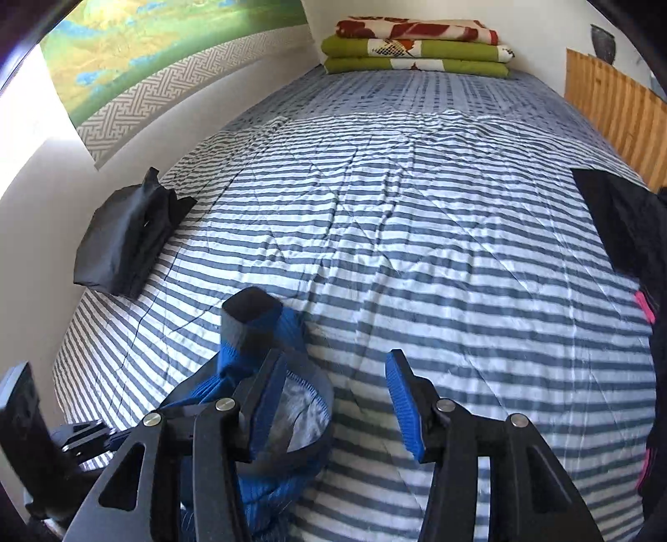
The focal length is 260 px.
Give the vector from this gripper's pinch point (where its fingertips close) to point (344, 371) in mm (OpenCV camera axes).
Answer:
(8, 36, 89)

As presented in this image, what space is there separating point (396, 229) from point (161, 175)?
0.753 m

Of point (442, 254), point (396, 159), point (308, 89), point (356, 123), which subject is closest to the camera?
point (442, 254)

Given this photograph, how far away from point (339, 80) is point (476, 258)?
3.410 ft

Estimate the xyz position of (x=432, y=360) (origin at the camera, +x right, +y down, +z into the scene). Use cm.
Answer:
(8.3, 6.1, 20.3)

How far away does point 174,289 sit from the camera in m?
0.338

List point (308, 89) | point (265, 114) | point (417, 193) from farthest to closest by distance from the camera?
1. point (308, 89)
2. point (265, 114)
3. point (417, 193)

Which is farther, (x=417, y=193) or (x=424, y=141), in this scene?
(x=424, y=141)

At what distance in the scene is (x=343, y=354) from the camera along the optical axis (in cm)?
22.6

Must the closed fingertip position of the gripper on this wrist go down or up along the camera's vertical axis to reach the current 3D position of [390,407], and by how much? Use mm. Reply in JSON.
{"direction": "down", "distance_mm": 60}

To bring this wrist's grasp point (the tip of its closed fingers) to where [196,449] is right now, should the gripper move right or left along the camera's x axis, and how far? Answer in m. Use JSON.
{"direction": "left", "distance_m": 0.038}

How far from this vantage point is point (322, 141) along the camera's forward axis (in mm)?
463

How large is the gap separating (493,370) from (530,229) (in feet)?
0.602

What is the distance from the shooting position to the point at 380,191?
32.8 centimetres

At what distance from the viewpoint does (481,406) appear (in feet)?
0.557

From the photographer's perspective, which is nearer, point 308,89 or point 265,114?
point 265,114

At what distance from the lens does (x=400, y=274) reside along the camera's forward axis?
254mm

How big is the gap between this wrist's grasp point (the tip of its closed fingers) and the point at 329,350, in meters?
0.105

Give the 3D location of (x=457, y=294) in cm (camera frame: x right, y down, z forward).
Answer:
(11.7, 0.5, 22.6)

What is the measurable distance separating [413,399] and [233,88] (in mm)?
1137

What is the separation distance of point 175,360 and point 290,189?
305 millimetres

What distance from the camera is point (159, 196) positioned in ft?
1.227

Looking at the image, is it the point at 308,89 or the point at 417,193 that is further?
the point at 308,89

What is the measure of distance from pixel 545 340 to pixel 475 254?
11.7 cm

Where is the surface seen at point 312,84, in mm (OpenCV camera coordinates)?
(-99, -915, 876)

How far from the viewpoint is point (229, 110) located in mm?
769

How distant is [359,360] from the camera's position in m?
0.220
